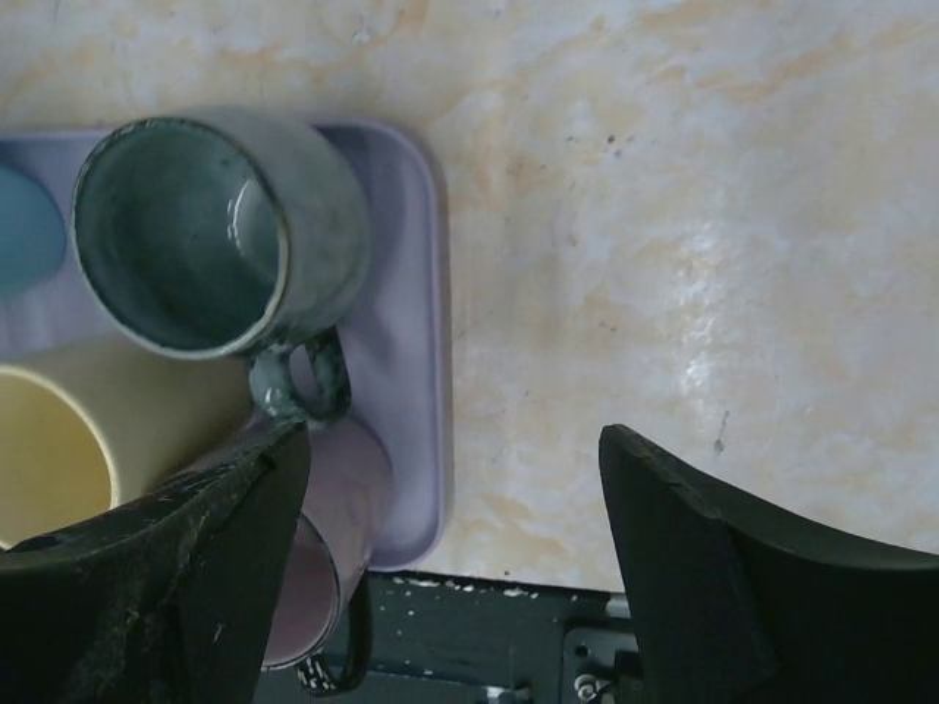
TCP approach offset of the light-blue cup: 14 cm
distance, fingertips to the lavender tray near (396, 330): 13 cm
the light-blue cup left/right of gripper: left
